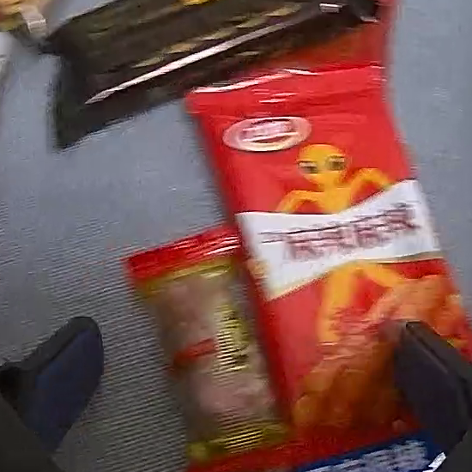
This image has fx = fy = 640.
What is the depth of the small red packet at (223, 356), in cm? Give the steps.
Actual size ≈ 2.5 cm
Edge pixels: (168, 373), (261, 345)
Size in pixels = √((261 − 168)² + (373 − 345)²) = 97 px
Distance = focal length × actual size / size in pixels = 640 × 2.5 / 97 = 16.5 cm
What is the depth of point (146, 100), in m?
0.208
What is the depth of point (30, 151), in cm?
20.2
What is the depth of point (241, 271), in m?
0.173
